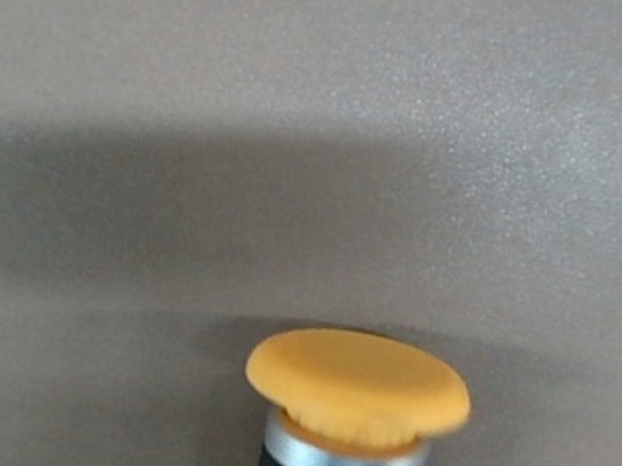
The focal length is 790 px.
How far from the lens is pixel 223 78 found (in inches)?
6.10

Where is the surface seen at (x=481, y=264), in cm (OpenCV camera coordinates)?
(3.4, 0.6, 15.6)

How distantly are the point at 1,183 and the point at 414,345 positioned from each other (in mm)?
88

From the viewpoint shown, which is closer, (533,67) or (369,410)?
(369,410)

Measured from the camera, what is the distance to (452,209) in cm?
15.5

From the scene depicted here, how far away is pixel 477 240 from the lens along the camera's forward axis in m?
0.156

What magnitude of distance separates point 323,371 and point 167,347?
0.039 m

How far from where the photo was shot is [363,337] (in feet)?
0.492

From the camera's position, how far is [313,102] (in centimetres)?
15.5

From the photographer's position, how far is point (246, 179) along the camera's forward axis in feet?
0.512

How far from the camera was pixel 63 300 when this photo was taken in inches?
6.26

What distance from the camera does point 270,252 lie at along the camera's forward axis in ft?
0.515

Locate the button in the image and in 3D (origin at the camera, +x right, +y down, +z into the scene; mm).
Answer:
[359, 385], at (8, 26, 132)

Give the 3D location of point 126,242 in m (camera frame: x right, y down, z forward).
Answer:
(-0.036, 0.002, 0.158)

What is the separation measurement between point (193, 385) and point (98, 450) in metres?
0.024

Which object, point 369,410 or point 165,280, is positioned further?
point 165,280

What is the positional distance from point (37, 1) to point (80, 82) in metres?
0.017
